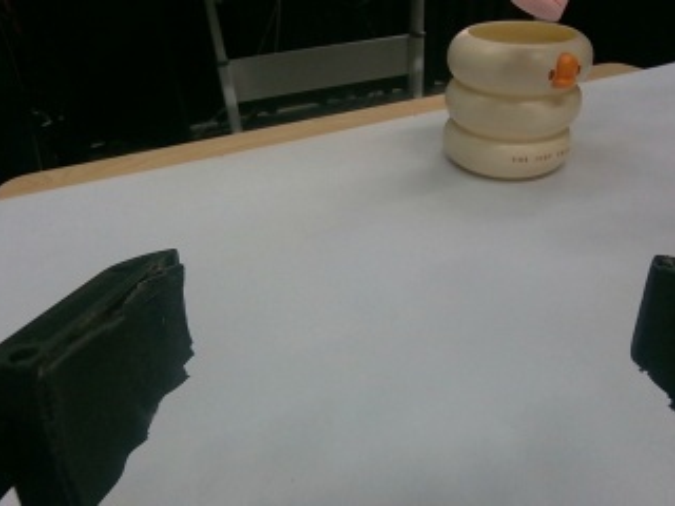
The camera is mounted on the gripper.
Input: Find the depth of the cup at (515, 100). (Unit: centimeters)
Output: Estimated at 30.8 centimeters.
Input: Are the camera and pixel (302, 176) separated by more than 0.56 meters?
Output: No.
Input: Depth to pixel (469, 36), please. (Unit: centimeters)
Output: That's 31.5 centimeters.
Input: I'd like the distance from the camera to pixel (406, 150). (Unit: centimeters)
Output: Maybe 40.0 centimeters.
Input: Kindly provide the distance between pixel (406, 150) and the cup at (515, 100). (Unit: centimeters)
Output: Straight line: 11.2 centimeters.
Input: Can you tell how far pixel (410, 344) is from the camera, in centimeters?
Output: Looks like 22.1 centimeters.
